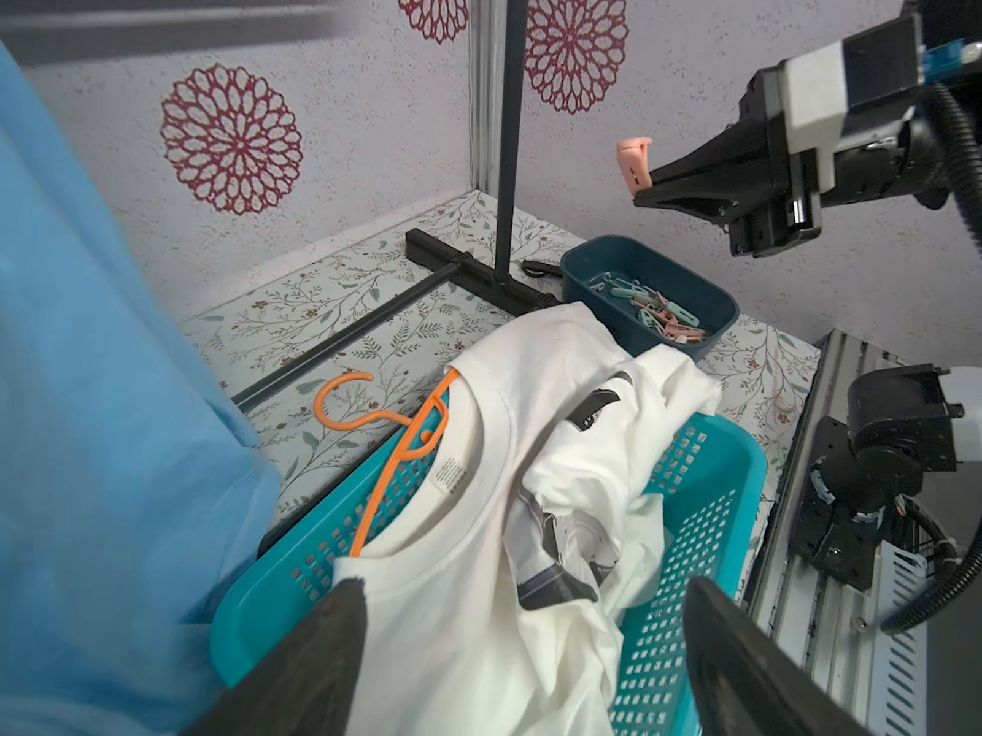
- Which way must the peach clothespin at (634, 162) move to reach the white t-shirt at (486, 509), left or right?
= left
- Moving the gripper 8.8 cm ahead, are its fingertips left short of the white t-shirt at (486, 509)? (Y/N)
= Y
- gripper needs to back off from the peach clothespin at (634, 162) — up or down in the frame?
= down
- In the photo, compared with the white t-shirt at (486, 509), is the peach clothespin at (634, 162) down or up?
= up
